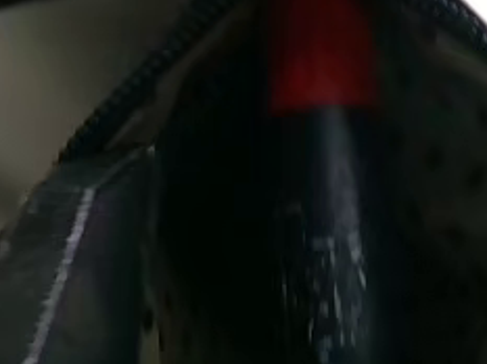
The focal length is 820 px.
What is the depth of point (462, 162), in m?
0.105
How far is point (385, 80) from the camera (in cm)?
11.1
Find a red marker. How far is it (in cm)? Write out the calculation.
Pixel: (320, 53)
Endpoints: (282, 271), (403, 260)
Size in pixels = sqrt((403 - 282)^2 + (271 - 260)^2) = 121 px
Actual size ≈ 1.6 cm
Depth = focal length * actual size / size in pixels = 820 * 1.6 / 121 = 10.8 cm
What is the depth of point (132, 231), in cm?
8.9
